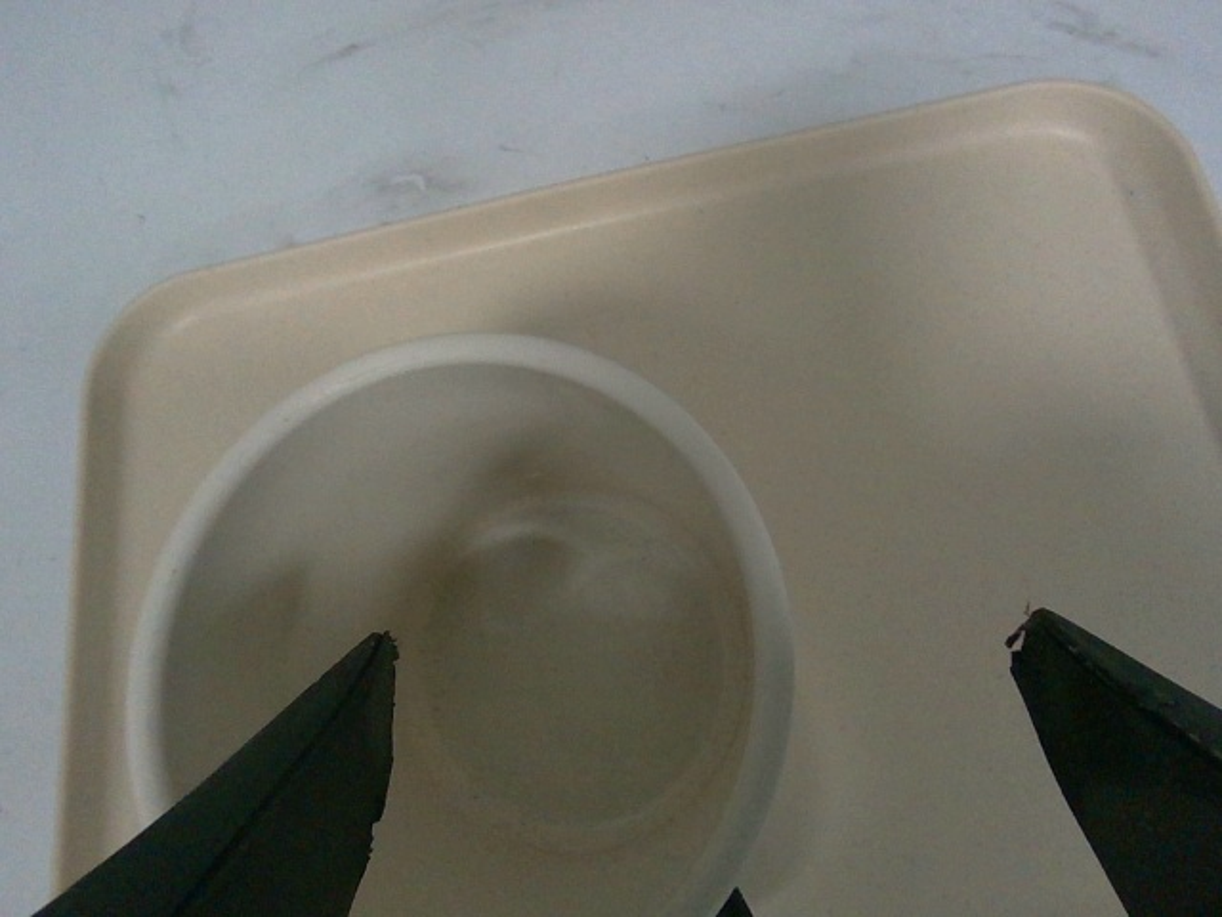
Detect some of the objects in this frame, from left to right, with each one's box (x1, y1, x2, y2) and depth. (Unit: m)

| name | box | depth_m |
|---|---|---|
| beige tray | [59, 84, 1222, 917] | 0.189 |
| white plastic bowl | [126, 334, 792, 917] | 0.181 |

